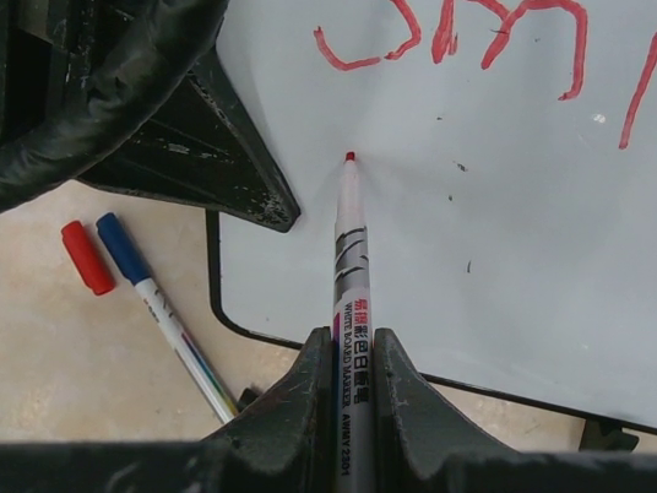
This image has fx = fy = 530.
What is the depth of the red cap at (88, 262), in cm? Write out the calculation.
Actual size ≈ 4.3 cm
Edge pixels: (67, 224), (106, 293)
Apparent size = sqrt((106 - 67)^2 + (293 - 224)^2) = 79 px
Depth = focal length * actual size / apparent size = 530 * 4.3 / 79 = 28.8 cm
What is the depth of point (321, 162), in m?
0.199
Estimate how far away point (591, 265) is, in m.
0.203
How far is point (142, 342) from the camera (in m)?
0.294
